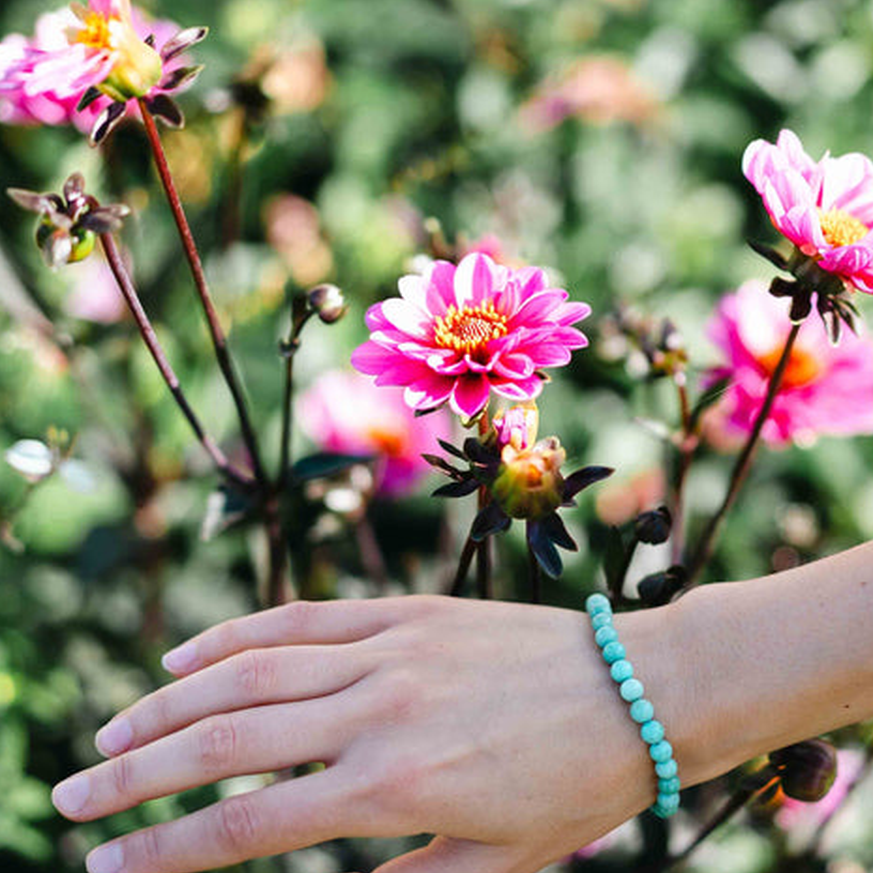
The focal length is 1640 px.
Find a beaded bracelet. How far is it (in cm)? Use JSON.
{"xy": [635, 704], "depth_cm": 43.6}
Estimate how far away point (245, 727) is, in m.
0.434
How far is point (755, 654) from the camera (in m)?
0.440
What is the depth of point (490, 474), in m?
0.448
